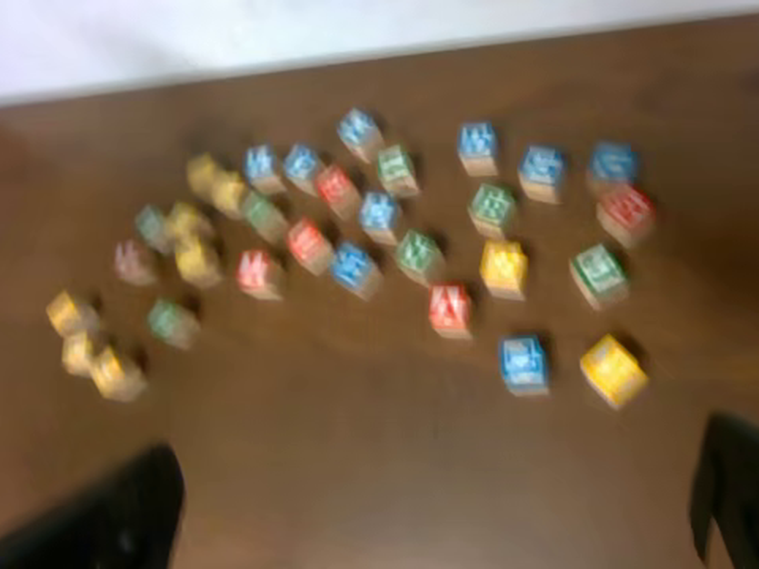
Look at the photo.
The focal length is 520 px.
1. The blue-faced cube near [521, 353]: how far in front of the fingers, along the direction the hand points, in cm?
26.4
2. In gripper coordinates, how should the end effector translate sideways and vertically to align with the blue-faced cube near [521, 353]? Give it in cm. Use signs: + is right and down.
[7.3, 14.1]
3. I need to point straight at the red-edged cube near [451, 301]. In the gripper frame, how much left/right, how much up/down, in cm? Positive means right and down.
[2.1, 12.0]
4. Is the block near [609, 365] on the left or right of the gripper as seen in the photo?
right
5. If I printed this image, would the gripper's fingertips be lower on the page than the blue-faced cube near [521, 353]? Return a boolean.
True
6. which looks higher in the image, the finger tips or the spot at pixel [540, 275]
The spot at pixel [540, 275]
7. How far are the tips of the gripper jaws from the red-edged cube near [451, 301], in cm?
33.2
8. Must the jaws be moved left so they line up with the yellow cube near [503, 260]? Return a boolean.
False
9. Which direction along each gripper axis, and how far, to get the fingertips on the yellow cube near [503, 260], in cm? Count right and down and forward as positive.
[6.4, 8.9, 32.4]
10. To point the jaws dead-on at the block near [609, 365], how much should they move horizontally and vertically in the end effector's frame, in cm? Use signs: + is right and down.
[13.3, 13.9]
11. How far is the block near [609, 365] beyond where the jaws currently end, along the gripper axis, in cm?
24.3
